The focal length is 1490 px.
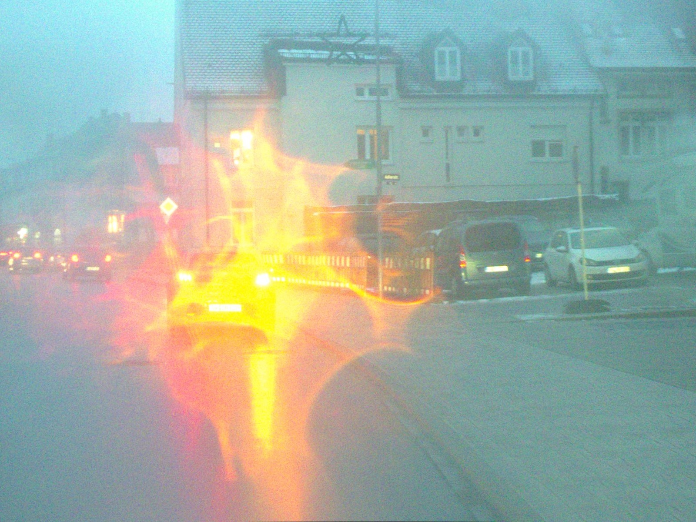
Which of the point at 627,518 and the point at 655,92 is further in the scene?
the point at 655,92

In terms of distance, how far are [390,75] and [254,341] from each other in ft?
111

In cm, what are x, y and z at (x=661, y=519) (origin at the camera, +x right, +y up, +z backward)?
(166, -136, -789)

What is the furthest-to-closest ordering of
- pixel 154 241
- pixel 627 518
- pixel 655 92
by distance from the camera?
pixel 154 241 → pixel 655 92 → pixel 627 518

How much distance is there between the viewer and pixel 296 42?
2275 inches

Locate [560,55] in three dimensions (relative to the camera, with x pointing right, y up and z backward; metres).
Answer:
(8.35, 8.05, -58.63)

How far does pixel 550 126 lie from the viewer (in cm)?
5735

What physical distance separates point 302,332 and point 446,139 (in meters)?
33.8

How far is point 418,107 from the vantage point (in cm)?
5649

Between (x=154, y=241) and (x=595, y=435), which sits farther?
(x=154, y=241)

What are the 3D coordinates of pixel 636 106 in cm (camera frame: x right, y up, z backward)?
(1152, 614, -5943)

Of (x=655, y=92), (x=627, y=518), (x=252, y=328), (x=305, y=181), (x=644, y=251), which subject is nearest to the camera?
(x=627, y=518)

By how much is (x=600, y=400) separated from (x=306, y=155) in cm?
4237

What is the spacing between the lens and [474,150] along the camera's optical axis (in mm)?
56770

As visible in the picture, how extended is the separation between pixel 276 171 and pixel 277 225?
79.8 inches

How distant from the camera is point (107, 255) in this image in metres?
59.5

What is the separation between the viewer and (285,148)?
55.7 meters

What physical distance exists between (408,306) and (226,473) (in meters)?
23.6

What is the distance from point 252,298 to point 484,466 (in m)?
13.7

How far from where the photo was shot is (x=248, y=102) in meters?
55.4

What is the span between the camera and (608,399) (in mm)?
13108

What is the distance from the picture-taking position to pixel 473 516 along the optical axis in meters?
8.30

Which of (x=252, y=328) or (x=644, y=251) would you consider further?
(x=644, y=251)
